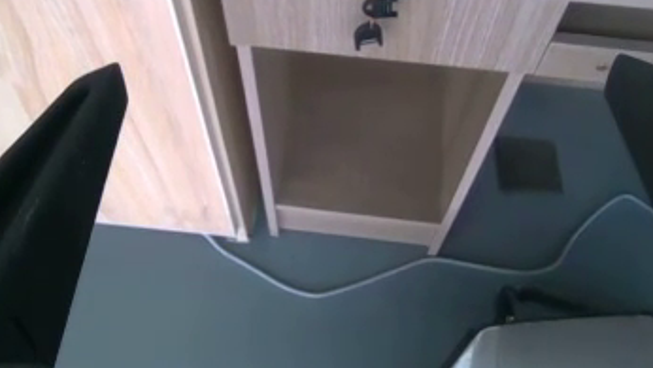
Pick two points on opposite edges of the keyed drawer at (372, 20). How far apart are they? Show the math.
Real span ≈ 28.5 cm
Endpoints: (226, 7), (549, 36)
Apparent span = √((549 − 226)² + (36 − 7)²) = 324 px
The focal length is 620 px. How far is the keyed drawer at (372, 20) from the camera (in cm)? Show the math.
Depth = focal length × real span ÷ apparent span = 620 × 28.5 ÷ 324 = 54.5 cm
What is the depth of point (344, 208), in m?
0.979
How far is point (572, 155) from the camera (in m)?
1.167
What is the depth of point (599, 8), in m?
0.538
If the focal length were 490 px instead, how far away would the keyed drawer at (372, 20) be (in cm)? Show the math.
Depth = focal length × real span ÷ apparent span = 490 × 28.5 ÷ 324 = 43.1 cm
